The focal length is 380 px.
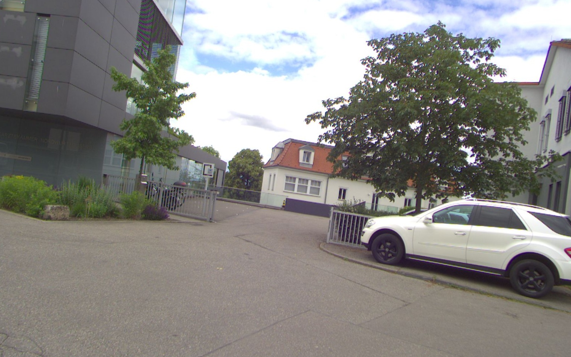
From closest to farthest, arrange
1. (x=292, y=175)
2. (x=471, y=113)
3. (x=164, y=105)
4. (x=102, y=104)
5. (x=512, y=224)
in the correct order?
(x=512, y=224), (x=471, y=113), (x=164, y=105), (x=102, y=104), (x=292, y=175)

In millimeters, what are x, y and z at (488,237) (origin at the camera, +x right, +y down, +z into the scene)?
(4269, 1193, 7961)

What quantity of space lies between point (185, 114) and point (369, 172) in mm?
6684

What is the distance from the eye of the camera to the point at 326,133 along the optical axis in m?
13.7

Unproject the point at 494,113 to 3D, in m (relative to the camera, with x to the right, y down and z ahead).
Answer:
(5.46, -1.62, 9.92)

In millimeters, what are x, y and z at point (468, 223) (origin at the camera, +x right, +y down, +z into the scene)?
(3971, 931, 8186)

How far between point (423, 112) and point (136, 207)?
28.7ft

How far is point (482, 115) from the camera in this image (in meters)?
10.8

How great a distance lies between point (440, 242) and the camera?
843 cm

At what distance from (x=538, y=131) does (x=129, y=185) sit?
22260 millimetres

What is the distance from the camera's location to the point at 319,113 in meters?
13.5

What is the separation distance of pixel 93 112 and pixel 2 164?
533 centimetres

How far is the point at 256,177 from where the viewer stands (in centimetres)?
6912

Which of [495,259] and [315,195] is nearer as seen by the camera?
[495,259]

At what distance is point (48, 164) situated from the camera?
15718 mm

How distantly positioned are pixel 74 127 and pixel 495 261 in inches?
626

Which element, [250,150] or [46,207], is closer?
[46,207]

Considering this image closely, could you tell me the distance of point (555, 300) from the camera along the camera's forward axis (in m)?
7.53

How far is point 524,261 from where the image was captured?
759 cm

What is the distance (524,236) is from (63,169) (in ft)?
53.8

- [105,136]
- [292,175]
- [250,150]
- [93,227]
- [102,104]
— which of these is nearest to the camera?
[93,227]

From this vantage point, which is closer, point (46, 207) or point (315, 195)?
point (46, 207)

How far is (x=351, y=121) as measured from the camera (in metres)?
13.4
